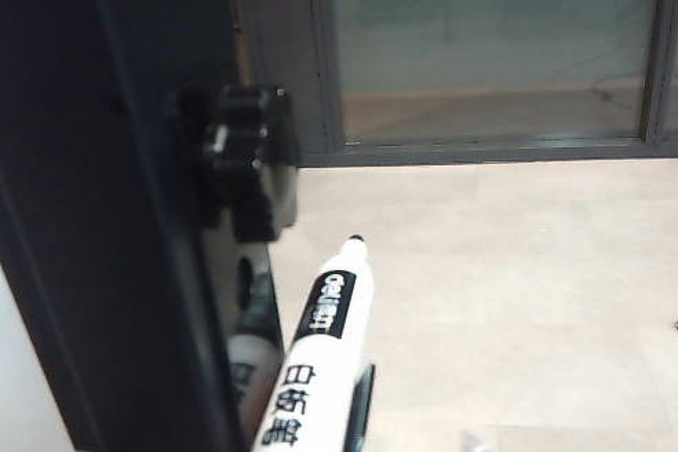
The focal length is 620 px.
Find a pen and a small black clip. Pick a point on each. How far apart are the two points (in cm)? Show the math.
Pen: pixel (310, 398), depth ≈ 10.7 cm
Small black clip: pixel (358, 419), depth ≈ 11.1 cm
Offset in the image plane ≈ 1.0 cm
Depth offset = 11.1 − 10.7 = 0.4 cm
Distance = √(offset in the image plane² + depth offset²) = √(1.0² + 0.4²) = 1.1 cm
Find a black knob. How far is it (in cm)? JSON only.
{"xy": [241, 150], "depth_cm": 8.0}
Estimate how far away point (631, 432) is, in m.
1.129
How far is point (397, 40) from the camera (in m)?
1.910
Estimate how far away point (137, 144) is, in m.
0.071
